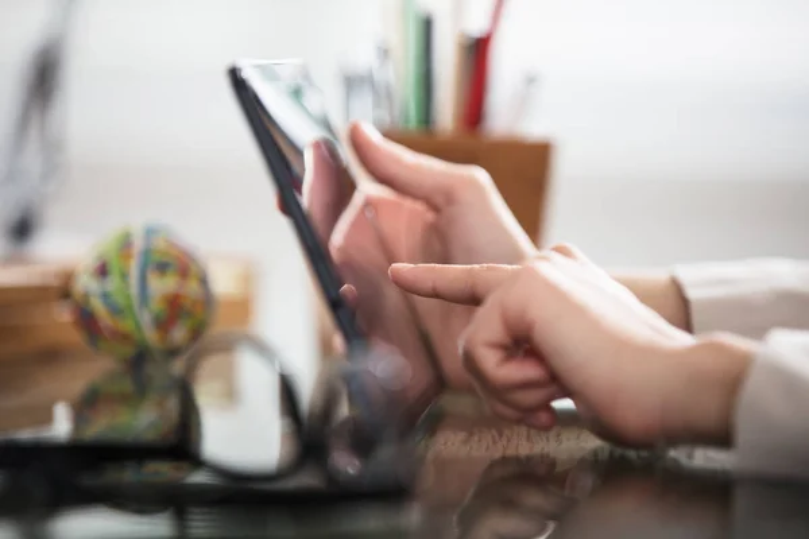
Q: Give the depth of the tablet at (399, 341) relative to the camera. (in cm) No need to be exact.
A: It's about 82 centimetres away.
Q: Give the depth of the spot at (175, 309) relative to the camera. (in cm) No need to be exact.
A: It's about 97 centimetres away.
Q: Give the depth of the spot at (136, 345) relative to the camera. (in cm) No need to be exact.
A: It's about 98 centimetres away.
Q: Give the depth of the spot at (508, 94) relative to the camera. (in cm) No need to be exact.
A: It's about 117 centimetres away.
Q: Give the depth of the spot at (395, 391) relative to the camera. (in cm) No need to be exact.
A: It's about 79 centimetres away.
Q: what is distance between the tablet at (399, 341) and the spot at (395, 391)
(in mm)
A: Around 44 millimetres.
